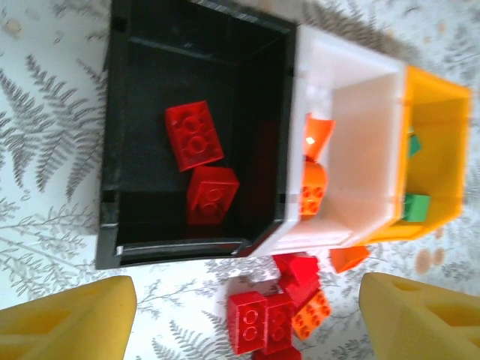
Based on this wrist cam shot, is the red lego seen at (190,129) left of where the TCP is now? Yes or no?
yes
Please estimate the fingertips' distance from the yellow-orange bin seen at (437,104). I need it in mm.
around 345 mm
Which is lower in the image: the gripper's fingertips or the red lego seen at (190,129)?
the gripper's fingertips
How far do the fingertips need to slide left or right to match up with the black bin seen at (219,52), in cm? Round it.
left: 2 cm
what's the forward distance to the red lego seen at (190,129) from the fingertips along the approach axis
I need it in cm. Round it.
around 15 cm
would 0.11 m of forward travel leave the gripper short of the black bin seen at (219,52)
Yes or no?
yes
